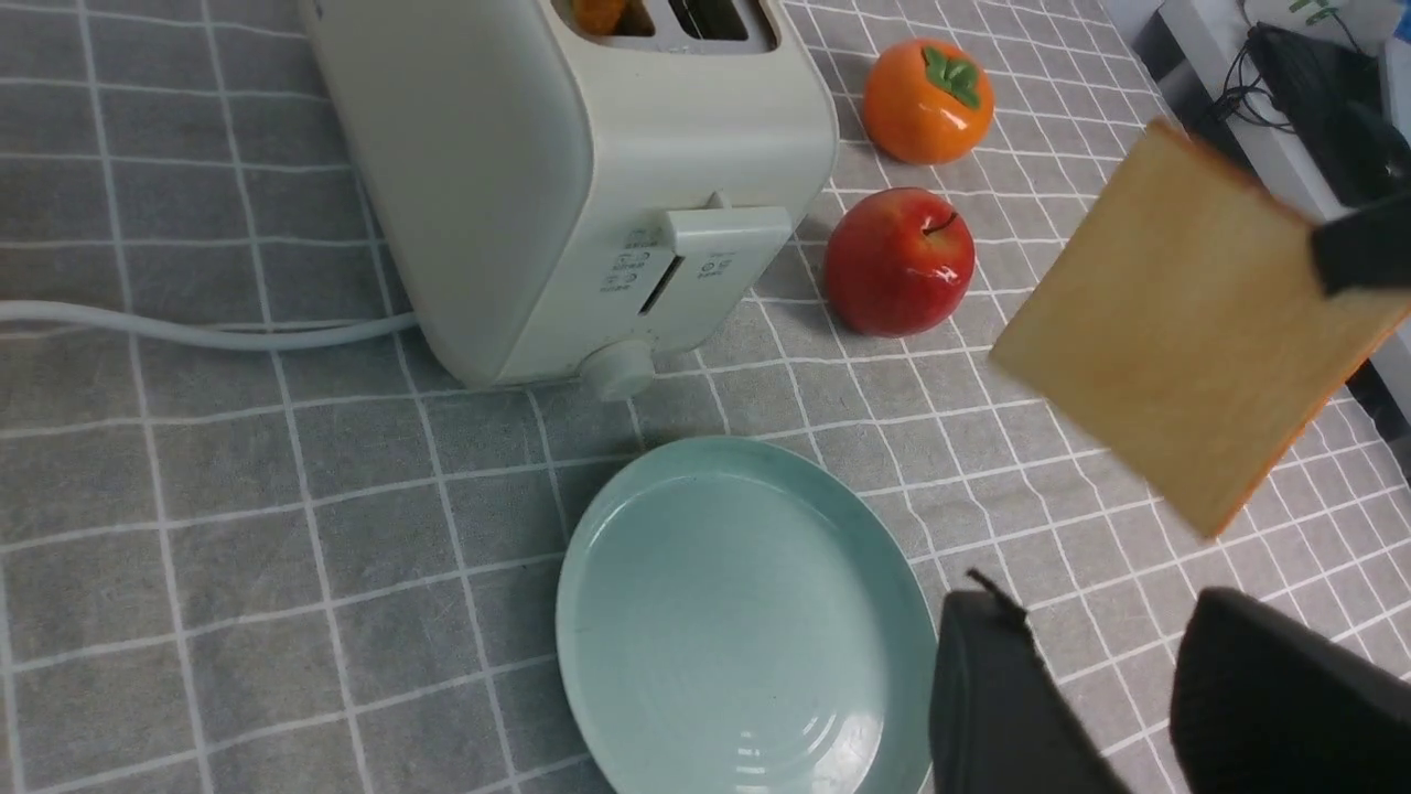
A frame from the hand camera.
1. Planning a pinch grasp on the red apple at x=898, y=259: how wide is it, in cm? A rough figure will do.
8 cm
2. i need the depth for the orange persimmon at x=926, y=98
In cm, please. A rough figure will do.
61 cm
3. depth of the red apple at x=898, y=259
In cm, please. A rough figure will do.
51 cm
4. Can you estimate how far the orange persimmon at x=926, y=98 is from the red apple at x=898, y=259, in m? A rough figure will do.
0.16 m
